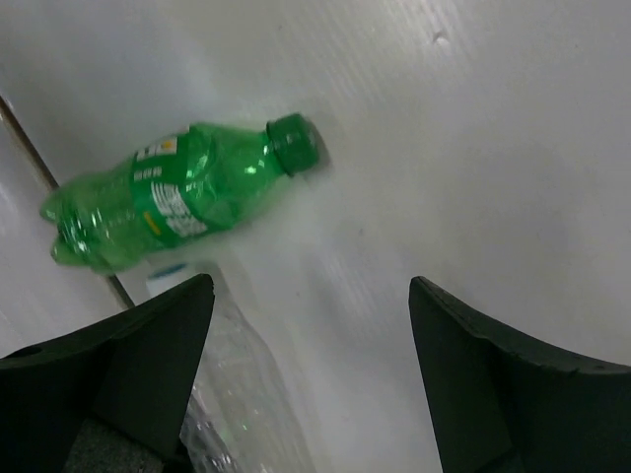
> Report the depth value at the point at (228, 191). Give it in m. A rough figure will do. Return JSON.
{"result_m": 0.20}
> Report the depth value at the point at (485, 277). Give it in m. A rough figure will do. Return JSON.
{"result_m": 0.21}
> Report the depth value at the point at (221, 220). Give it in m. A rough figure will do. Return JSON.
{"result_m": 0.21}
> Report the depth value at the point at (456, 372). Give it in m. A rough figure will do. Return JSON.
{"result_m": 0.09}
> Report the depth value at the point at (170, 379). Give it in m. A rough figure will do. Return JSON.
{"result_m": 0.11}
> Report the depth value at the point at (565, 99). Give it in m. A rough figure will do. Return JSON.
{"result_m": 0.18}
